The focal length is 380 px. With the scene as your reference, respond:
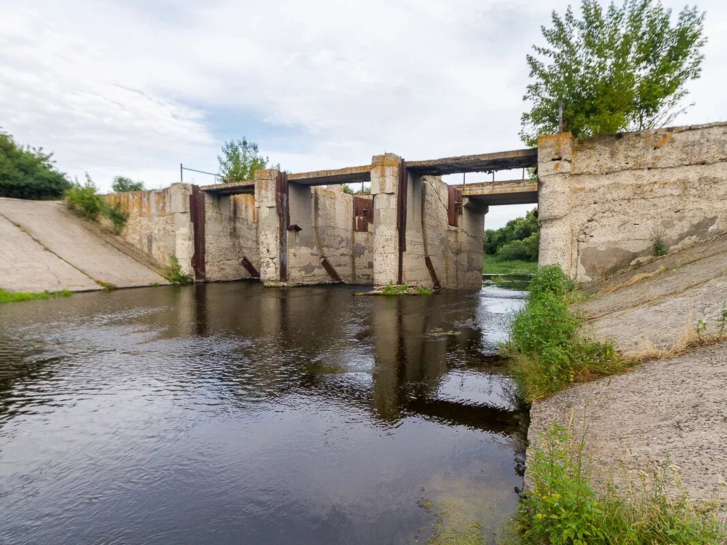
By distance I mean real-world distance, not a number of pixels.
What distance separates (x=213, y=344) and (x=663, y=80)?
1249 centimetres

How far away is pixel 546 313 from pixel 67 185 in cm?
2736

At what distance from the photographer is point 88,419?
3.89 metres

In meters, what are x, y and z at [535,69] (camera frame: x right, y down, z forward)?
(5.18, -6.12, 11.29)

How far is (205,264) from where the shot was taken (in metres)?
19.7

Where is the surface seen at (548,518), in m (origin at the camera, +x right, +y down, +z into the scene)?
(0.98, 1.31, 1.99)

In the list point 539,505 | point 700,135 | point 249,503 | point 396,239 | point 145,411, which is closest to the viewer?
point 539,505

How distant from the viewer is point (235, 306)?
37.8 ft

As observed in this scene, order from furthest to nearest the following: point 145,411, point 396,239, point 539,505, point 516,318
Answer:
1. point 396,239
2. point 516,318
3. point 145,411
4. point 539,505

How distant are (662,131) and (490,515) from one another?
9808 mm

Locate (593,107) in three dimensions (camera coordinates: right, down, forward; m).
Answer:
(6.31, -4.52, 10.18)

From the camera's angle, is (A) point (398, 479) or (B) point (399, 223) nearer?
(A) point (398, 479)

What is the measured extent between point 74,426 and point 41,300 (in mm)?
11074

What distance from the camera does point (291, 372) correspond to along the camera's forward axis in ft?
17.3

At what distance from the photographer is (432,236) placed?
52.4ft

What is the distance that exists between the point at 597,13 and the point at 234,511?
44.3 feet

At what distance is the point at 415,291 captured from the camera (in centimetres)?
1441

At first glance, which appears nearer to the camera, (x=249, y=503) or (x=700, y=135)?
(x=249, y=503)

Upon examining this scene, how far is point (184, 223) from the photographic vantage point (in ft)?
62.0

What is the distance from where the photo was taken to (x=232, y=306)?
11.5 metres

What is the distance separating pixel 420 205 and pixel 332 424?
12487 millimetres

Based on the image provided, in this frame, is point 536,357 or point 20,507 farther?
point 536,357

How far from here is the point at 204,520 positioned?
2.44 metres
